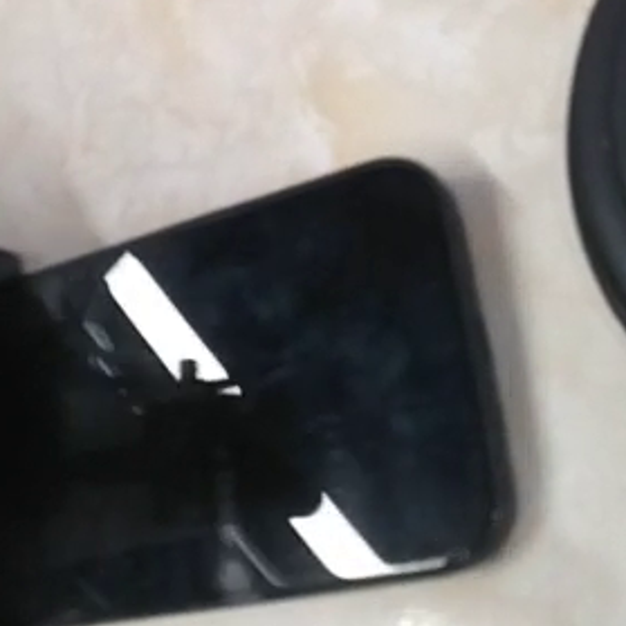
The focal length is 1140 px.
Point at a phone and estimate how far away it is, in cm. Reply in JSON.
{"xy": [223, 409], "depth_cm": 20.4}
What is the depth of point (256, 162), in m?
0.233
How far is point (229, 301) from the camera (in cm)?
20.9
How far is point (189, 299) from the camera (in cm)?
21.4
